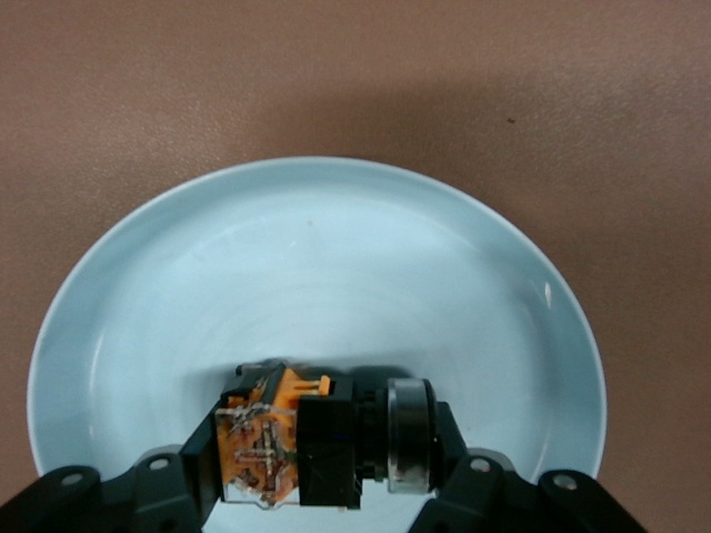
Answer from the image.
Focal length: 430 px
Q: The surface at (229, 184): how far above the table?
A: About 1.7cm.
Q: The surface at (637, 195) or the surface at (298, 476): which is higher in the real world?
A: The surface at (298, 476).
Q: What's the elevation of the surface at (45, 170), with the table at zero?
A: About 0.0cm.
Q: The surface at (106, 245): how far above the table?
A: About 2.2cm.
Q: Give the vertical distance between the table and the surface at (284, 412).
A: About 3.1cm.
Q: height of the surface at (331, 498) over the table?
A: About 3.7cm.
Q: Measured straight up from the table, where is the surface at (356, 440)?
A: About 3.2cm.
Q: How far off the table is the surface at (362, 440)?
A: About 3.2cm.
